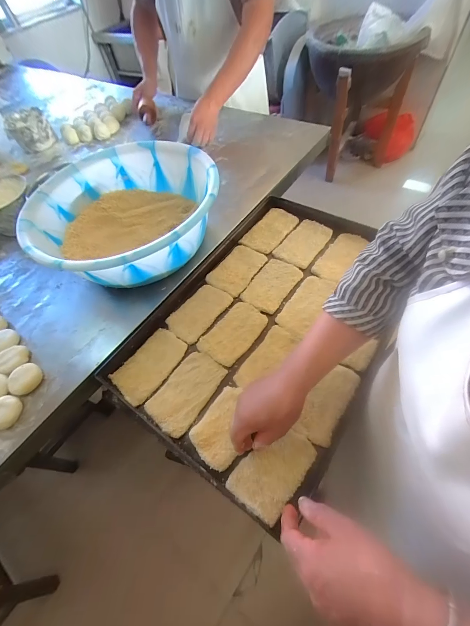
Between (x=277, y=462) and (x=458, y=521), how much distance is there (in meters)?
0.25

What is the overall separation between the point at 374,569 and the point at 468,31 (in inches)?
94.21

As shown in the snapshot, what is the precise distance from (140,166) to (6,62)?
5.725ft

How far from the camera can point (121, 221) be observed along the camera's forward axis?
0.70 metres

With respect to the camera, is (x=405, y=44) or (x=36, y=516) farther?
(x=405, y=44)

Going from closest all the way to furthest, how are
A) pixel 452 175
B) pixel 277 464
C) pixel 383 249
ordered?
pixel 452 175 → pixel 383 249 → pixel 277 464

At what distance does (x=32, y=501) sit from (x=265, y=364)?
3.751 feet

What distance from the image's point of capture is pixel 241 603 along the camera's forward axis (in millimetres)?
929

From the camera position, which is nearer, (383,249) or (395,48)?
(383,249)

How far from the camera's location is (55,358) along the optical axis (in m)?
0.55

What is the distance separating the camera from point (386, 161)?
6.428 feet

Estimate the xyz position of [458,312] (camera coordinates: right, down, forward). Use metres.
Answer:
(0.181, -0.001, 0.224)

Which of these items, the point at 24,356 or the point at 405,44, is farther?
the point at 405,44

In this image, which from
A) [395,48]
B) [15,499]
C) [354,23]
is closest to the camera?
[15,499]

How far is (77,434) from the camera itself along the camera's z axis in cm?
117.5

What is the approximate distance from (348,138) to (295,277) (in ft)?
5.51

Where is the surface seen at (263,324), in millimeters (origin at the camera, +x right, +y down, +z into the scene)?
(59, 24, 565)

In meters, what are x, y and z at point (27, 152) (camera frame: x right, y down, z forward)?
(-0.748, -0.577, 0.997)

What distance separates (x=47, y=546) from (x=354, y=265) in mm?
1402

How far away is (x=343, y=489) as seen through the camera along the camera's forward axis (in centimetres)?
46.8

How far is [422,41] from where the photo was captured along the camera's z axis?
55.02 inches

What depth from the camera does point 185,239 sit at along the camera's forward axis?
52.5 cm

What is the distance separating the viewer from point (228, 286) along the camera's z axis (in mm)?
622
